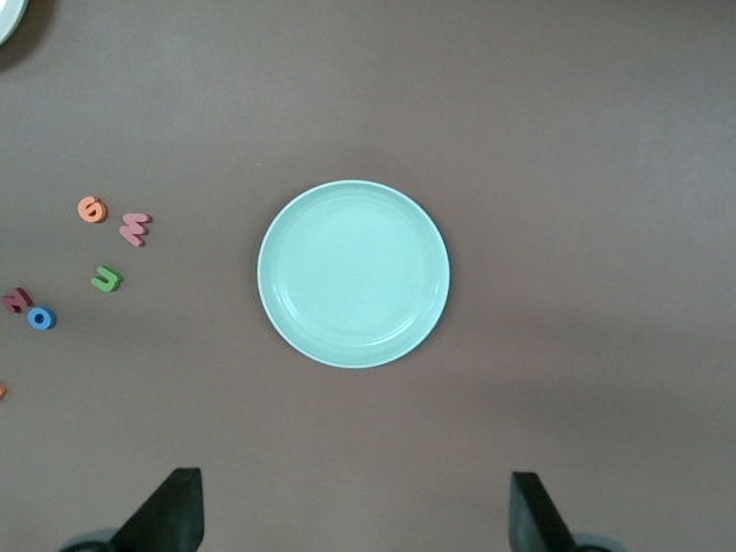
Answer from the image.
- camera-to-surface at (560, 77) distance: 522 mm.
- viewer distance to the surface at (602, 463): 594 mm.
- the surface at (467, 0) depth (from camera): 515 mm.
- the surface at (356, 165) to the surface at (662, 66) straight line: 324 mm.
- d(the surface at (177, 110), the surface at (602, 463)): 614 mm.
